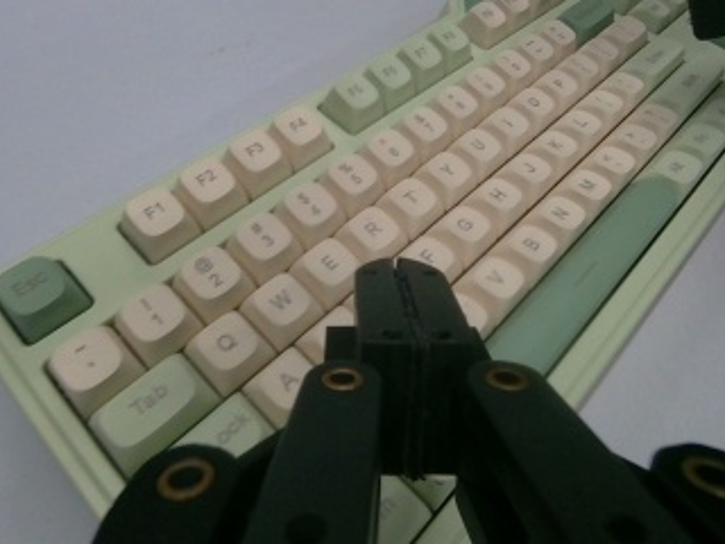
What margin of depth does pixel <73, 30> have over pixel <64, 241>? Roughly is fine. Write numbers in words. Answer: eleven centimetres
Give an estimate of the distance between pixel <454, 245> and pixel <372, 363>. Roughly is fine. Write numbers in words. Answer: nine centimetres
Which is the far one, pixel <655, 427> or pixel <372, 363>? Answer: pixel <655, 427>
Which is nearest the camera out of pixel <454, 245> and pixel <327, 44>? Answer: pixel <454, 245>
